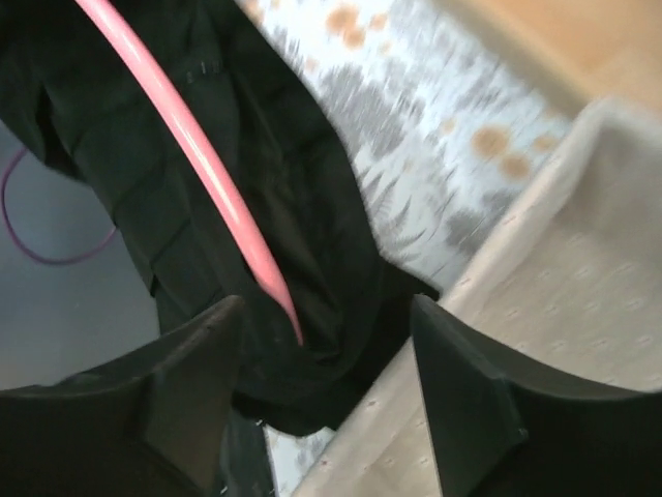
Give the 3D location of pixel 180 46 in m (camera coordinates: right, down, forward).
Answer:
(-0.089, -0.122, 0.237)

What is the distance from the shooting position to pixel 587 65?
0.436 meters

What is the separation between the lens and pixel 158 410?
0.253 feet

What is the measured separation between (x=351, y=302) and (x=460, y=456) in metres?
0.139

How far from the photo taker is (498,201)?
433mm

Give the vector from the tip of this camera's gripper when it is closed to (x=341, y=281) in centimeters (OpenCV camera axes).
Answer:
(0.7, -0.3, 8.2)

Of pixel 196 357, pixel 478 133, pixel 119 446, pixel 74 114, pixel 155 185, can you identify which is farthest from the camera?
pixel 478 133

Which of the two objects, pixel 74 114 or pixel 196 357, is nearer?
pixel 196 357

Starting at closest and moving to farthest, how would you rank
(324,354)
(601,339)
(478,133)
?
(324,354)
(601,339)
(478,133)

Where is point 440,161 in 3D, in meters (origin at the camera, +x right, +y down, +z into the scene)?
(0.124, -0.105, 0.464)

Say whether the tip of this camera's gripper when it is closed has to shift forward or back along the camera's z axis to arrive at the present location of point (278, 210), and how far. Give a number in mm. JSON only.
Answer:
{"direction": "forward", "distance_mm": 68}

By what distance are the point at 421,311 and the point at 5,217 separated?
779 millimetres

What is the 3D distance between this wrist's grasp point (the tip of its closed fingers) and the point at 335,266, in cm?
8.5

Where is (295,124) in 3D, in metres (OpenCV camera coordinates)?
(-0.022, -0.077, 0.244)

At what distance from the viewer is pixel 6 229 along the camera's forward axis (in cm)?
66.1

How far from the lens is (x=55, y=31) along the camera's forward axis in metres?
0.259

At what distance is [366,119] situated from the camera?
50.6 cm

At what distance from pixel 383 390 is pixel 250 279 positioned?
0.377ft

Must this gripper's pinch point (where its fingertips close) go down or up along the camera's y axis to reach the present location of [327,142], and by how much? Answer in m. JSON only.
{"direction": "up", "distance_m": 0.086}

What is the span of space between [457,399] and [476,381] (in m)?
0.014

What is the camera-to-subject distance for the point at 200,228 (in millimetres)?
207

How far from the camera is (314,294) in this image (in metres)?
0.213

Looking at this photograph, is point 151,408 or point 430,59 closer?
point 151,408

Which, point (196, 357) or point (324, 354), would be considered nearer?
point (196, 357)

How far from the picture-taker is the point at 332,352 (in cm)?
20.9

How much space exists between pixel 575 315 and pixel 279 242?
312 millimetres

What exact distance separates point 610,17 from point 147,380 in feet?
1.887
